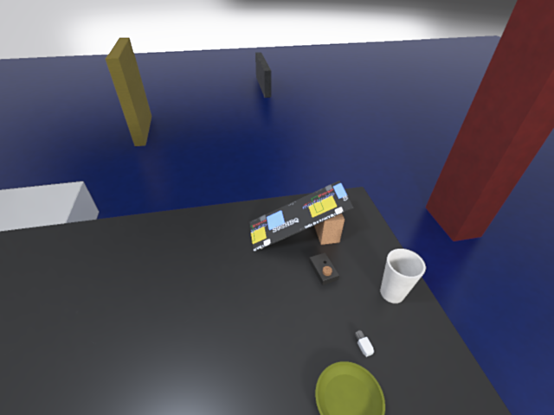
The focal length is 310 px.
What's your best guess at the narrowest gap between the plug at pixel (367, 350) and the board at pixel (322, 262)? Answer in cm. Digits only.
11.5
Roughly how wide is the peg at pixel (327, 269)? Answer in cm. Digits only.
1.9
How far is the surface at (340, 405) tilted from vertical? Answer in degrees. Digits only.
90
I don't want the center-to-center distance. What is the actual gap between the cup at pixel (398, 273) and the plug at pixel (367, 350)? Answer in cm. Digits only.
9.3
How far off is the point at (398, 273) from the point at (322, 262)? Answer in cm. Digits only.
16.6
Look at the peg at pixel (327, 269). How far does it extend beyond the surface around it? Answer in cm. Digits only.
0.7
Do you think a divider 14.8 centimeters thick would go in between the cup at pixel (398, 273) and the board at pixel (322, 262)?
No.
